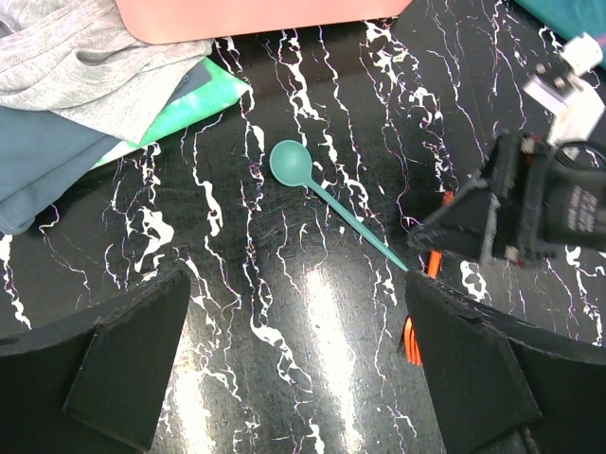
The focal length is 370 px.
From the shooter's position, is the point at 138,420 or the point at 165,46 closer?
the point at 138,420

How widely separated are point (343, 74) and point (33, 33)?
0.883 ft

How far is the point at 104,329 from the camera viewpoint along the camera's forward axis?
3.26 inches

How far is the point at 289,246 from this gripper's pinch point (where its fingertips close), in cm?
20.5

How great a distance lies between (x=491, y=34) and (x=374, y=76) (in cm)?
15.8

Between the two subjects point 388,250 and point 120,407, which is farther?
point 388,250

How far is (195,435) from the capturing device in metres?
0.322

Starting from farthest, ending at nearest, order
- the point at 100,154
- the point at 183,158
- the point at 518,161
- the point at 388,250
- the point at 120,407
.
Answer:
the point at 388,250 → the point at 183,158 → the point at 100,154 → the point at 518,161 → the point at 120,407

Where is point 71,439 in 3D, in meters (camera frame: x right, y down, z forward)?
(-0.046, 0.042, 0.073)

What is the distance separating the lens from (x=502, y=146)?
264mm

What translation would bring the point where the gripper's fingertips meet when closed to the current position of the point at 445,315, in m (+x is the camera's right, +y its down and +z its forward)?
(0.045, 0.007, -0.037)

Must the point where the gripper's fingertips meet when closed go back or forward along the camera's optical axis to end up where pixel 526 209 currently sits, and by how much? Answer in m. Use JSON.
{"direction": "forward", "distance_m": 0.112}

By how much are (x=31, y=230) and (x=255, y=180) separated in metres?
0.199

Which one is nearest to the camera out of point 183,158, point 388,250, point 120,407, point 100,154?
point 120,407

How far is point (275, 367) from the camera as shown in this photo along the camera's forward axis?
0.339 m

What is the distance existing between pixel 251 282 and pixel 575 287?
0.352 m

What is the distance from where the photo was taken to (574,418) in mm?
62

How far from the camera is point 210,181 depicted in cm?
34.8

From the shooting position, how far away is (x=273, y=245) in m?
0.351

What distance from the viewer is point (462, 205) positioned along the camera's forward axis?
296 millimetres

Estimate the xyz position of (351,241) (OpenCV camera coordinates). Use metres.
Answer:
(0.047, 0.011, 0.365)

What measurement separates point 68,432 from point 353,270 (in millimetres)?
306

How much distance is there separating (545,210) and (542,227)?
13mm

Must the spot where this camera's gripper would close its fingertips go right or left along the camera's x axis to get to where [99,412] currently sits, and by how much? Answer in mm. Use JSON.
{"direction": "left", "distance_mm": 43}

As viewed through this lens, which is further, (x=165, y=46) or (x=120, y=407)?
(x=165, y=46)

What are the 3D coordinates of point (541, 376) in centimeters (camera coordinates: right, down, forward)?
(4.5, 2.8, 6.9)

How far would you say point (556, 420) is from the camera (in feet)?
0.215
